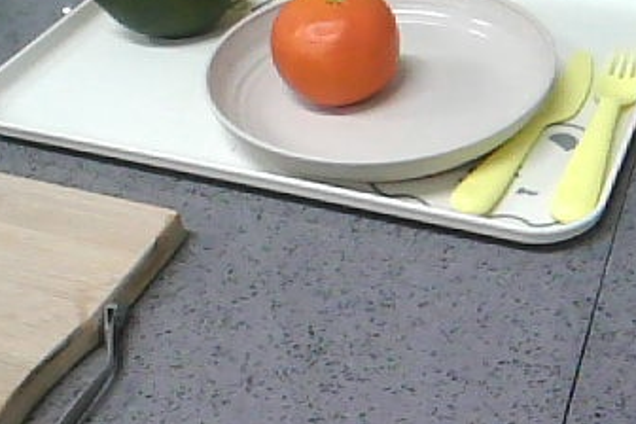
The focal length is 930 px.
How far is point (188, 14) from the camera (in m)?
0.584
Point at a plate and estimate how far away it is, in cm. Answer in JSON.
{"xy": [479, 61], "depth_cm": 57.2}
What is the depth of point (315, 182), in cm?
49.6
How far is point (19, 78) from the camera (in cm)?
58.1
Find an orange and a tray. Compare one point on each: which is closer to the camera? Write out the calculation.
Orange: pixel (335, 42), depth ≈ 50.0 cm
Tray: pixel (95, 89), depth ≈ 57.0 cm
Comparison: 50.0 < 57.0
Closer: orange
